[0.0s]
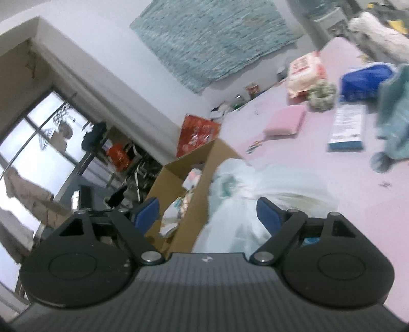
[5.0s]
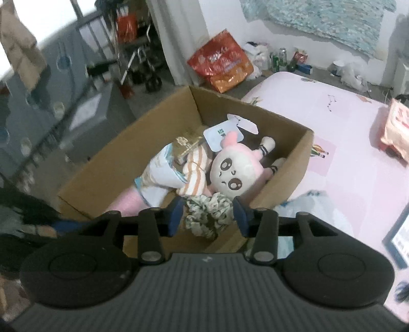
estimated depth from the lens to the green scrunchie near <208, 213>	289 millimeters
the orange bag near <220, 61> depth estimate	1388 millimeters
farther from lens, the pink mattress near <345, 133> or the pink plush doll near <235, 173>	the pink mattress
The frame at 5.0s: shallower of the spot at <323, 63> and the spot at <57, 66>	the spot at <323, 63>
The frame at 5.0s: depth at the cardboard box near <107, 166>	365 millimeters
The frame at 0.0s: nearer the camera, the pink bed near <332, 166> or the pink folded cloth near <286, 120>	the pink bed
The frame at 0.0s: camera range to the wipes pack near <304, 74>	372 millimeters
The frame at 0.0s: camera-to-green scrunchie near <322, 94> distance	347 millimeters
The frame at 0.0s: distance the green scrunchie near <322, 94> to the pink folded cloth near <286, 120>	106 millimeters
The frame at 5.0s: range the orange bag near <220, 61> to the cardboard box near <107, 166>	1331 millimeters
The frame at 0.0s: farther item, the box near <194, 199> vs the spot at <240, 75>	the spot at <240, 75>
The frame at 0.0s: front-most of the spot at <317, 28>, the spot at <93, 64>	the spot at <317, 28>
